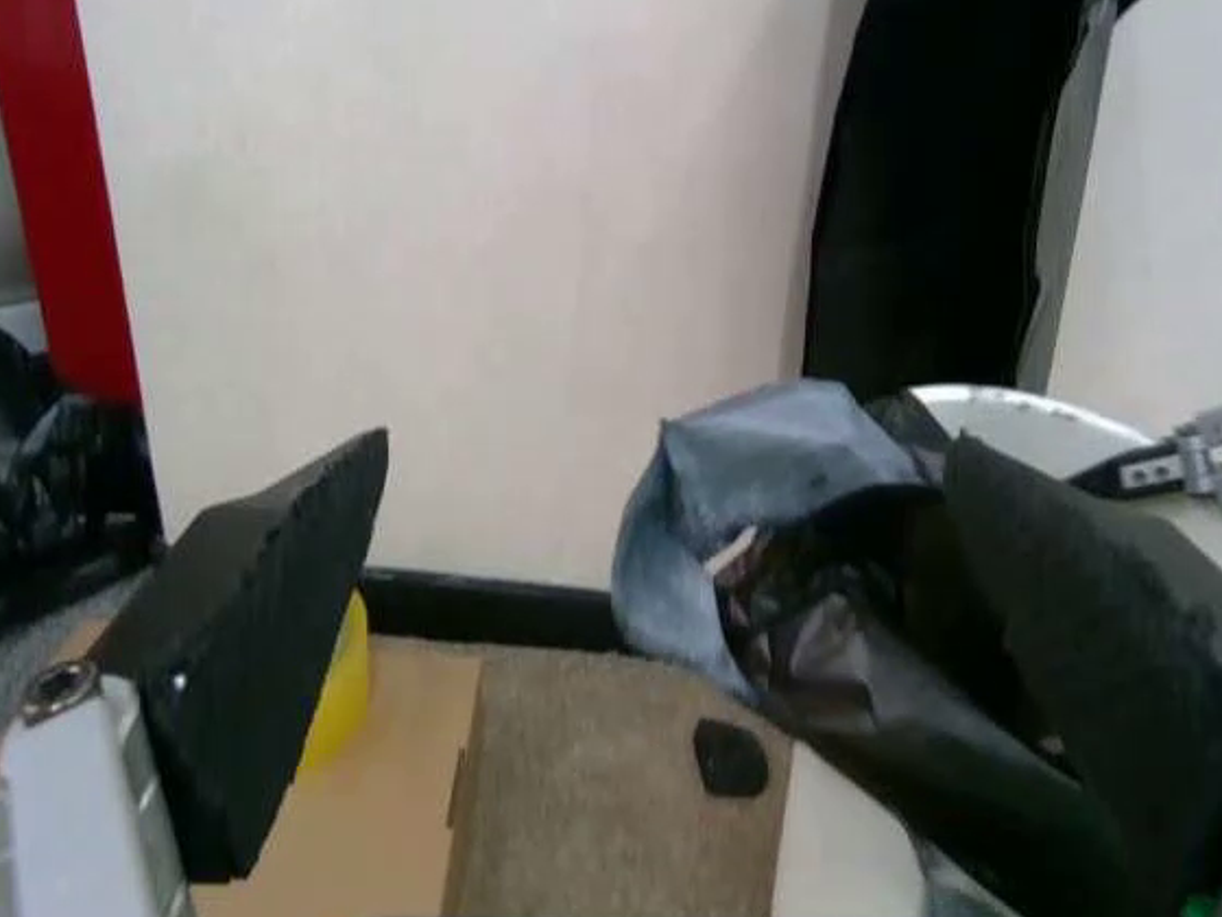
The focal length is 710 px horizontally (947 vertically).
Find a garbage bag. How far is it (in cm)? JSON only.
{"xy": [31, 472], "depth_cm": 64.6}
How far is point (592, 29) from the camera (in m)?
0.460
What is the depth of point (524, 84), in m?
0.471
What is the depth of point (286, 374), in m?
0.540
